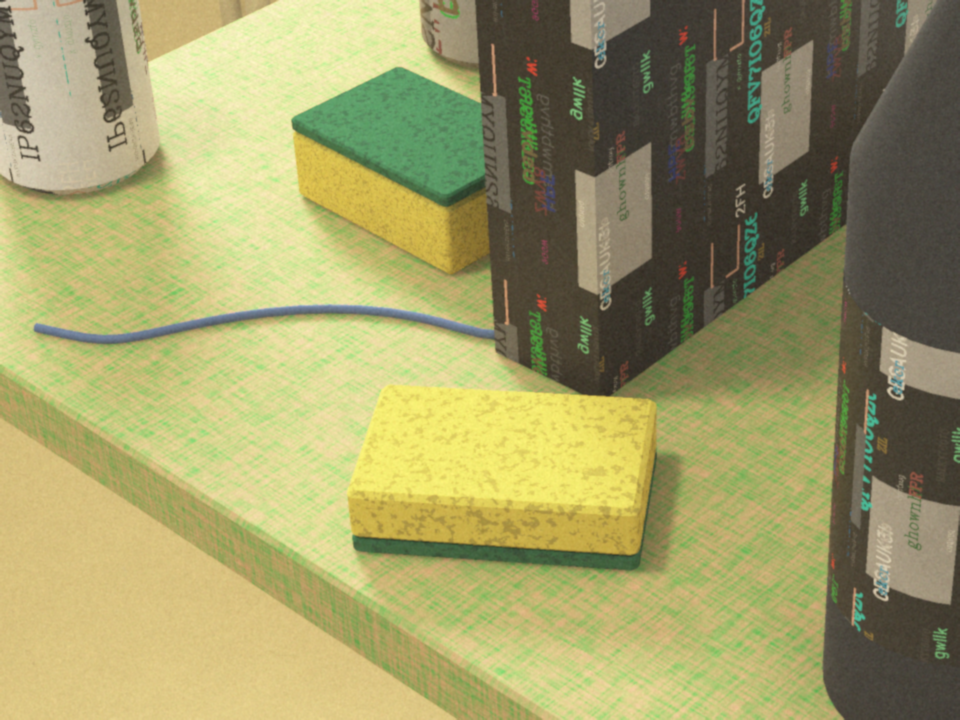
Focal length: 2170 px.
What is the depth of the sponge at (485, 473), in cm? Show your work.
True span: about 10.1 cm
Edge pixels: (356, 465), (652, 485)
Span in pixels = sqrt((652 - 356)^2 + (485 - 465)^2) = 297 px
Distance = focal length * true span / span in pixels = 2170 * 10.1 / 297 = 73.8 cm
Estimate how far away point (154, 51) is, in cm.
281.3
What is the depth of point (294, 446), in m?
0.795
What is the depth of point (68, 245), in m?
0.917
